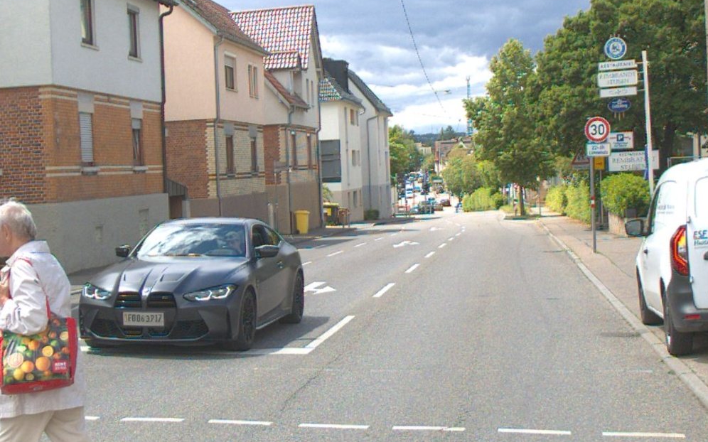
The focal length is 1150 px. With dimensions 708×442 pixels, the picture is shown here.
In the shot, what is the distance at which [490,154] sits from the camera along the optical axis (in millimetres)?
75740

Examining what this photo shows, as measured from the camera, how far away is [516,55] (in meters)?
76.2

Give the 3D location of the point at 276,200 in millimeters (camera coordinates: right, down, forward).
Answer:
(-3770, -964, 55098)

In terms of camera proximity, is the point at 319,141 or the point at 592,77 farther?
the point at 319,141

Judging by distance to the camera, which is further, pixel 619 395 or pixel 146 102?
pixel 146 102

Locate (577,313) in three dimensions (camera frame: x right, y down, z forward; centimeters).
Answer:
(300, 119, 1572)

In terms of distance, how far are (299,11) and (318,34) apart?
1.85 meters

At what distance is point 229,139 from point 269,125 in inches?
419

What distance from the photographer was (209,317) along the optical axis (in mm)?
12146

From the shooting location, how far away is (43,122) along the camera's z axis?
2672 cm

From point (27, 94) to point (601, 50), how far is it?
25088 millimetres

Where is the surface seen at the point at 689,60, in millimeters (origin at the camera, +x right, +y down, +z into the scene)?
(14154, -6503, 49458)

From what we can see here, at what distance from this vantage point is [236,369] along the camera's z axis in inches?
445

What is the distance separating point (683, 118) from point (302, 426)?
3826cm

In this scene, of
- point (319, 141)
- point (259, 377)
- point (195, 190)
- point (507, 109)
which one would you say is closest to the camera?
point (259, 377)

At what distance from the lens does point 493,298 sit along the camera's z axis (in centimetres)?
1852

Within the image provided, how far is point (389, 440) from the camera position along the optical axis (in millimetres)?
7719

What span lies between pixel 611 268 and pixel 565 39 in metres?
23.7

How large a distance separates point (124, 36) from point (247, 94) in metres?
15.0

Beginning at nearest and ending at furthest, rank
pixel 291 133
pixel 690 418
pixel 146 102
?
1. pixel 690 418
2. pixel 146 102
3. pixel 291 133

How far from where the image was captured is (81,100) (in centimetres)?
2845

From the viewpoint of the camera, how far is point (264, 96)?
49.8 meters

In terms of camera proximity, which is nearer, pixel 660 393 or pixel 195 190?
pixel 660 393
